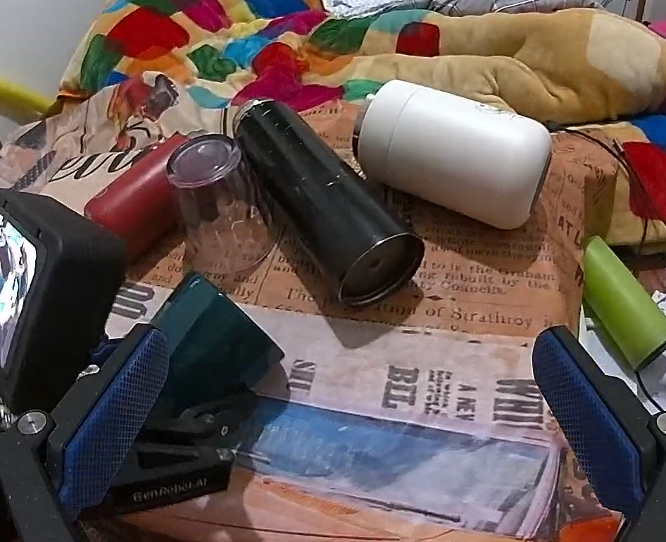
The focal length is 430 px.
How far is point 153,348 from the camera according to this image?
0.108 metres

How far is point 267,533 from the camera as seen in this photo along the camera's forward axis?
0.684 feet

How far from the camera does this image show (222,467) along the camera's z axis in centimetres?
16.4

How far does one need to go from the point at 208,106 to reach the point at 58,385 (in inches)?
23.55

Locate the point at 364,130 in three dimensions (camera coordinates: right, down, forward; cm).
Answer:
(2.3, -10.2, 30.6)

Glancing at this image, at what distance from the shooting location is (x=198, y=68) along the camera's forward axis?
729mm

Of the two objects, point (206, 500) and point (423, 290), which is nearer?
point (206, 500)

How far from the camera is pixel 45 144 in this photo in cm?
68.5

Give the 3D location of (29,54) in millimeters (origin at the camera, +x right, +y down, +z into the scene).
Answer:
(-1139, -744, 1171)

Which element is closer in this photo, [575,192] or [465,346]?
[465,346]

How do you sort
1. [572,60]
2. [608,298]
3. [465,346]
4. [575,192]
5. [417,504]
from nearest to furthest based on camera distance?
[417,504], [465,346], [575,192], [608,298], [572,60]

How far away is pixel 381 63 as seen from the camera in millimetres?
660

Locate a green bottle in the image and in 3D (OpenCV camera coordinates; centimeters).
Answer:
(627, 306), at (31.3, 4.9, 39.0)

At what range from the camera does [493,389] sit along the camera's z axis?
0.800 feet

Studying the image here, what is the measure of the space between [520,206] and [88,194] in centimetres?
41.1

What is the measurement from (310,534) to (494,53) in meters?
0.681

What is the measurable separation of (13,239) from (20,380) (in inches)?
2.00

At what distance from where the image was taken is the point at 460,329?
0.890ft
